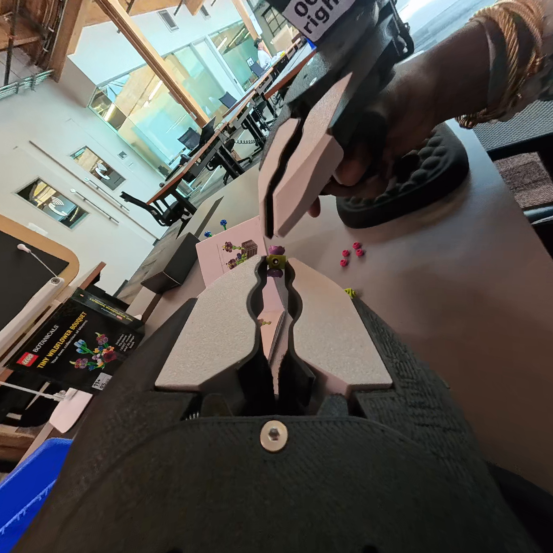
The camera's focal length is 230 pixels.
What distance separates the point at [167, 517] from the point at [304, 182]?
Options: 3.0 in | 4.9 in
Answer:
4.9 in
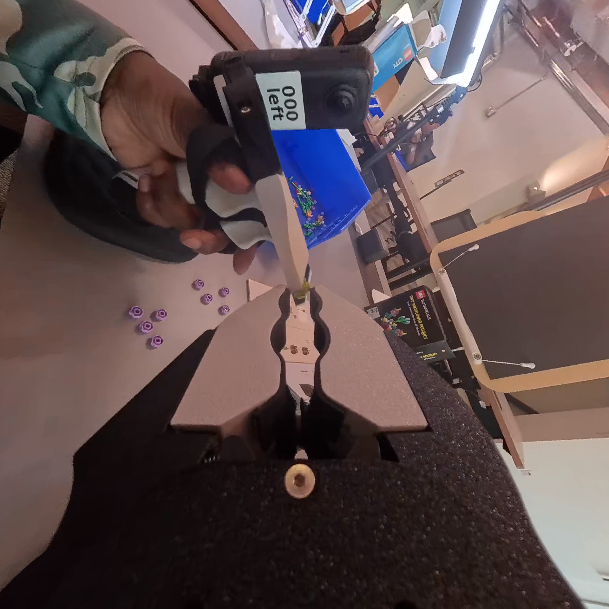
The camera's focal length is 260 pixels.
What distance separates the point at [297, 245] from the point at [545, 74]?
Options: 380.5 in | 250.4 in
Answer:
250.4 in
